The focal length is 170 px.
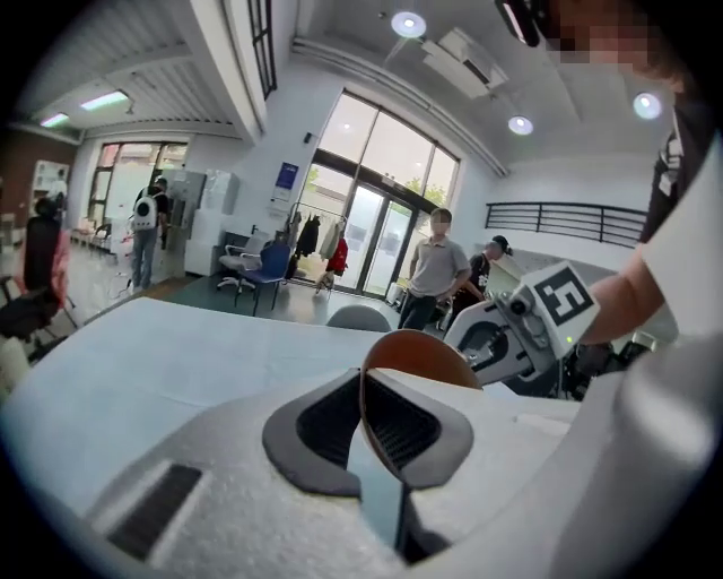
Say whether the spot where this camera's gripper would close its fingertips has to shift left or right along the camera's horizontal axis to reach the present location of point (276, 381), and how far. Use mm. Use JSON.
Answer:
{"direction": "left", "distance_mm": 172}

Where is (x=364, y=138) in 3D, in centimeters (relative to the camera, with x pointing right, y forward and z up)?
(6.0, 299.2, 310.9)

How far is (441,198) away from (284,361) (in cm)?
494.8

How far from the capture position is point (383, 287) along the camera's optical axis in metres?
4.038

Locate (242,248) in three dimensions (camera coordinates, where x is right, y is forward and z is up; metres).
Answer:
(-1.800, 2.242, 0.537)

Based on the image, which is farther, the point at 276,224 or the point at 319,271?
the point at 319,271

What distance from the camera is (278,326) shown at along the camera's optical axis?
0.462 metres

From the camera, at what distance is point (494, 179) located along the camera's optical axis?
398.8 cm

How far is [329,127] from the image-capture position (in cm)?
268.6

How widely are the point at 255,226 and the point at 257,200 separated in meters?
0.451

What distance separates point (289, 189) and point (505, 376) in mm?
3354

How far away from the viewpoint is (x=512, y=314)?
152 millimetres

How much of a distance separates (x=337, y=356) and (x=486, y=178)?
6.149 metres

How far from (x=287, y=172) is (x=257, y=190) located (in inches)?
24.18

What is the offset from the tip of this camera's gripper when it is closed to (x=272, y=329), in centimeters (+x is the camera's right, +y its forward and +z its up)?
(-25.5, 32.6, -7.5)

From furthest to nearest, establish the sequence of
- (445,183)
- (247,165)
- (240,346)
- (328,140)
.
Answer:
(445,183), (328,140), (247,165), (240,346)

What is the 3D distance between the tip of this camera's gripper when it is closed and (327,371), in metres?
0.301

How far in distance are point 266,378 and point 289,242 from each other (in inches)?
109.41

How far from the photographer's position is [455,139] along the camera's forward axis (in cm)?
329.1

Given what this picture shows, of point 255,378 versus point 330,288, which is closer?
point 255,378

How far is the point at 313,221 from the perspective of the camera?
280.2 centimetres

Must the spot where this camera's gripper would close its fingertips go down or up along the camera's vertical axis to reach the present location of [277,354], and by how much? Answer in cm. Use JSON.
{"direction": "down", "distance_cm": 11.0}

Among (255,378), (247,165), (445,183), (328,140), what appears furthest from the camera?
(445,183)

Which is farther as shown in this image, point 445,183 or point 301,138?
point 445,183

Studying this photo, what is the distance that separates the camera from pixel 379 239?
3.712 m

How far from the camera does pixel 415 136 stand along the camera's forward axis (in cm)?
335.4

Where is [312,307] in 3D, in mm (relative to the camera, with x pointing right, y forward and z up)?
(-733, 2469, -347)
